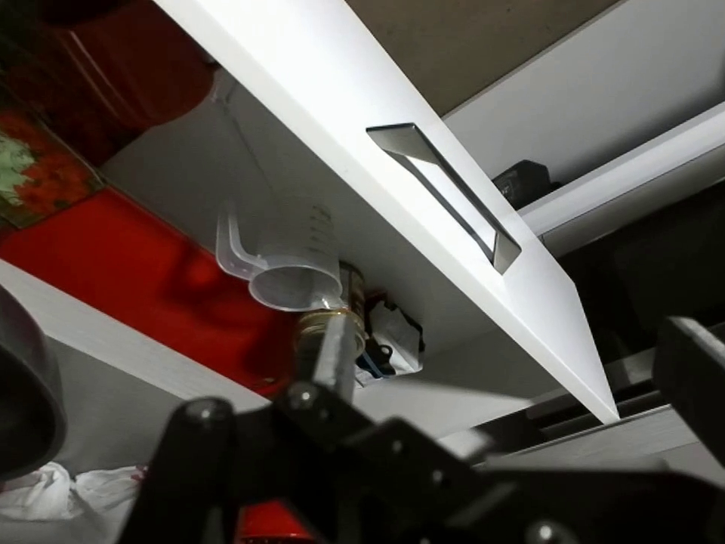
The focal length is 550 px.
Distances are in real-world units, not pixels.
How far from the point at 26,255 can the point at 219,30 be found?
1.405 ft

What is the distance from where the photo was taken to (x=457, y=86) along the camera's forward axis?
1.200m

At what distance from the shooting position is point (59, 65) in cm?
44.0

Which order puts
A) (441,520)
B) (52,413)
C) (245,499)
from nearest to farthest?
1. (441,520)
2. (245,499)
3. (52,413)

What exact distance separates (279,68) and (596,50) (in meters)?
0.981

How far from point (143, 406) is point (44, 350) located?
0.139m

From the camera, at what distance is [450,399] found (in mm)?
693

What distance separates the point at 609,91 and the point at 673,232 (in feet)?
1.921

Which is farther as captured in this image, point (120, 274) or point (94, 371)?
point (120, 274)

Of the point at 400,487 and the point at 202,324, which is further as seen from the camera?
the point at 202,324

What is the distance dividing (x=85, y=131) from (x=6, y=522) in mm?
388

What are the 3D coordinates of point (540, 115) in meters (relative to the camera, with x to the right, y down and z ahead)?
(0.393, -0.345, 1.201)

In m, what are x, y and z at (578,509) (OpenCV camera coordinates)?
(0.033, 0.036, 0.083)

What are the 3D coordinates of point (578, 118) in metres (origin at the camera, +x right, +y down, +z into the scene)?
(0.477, -0.340, 1.196)

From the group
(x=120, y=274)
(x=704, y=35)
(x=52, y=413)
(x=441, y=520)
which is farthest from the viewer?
(x=704, y=35)

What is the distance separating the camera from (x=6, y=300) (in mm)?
334

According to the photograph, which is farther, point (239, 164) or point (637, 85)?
point (637, 85)

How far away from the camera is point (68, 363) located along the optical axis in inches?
16.85

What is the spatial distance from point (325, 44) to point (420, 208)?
12.3 cm

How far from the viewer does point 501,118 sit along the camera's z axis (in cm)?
120.9

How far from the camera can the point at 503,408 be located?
0.649 metres

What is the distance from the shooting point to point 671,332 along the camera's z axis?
148 mm

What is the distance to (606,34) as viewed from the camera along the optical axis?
104.6 cm
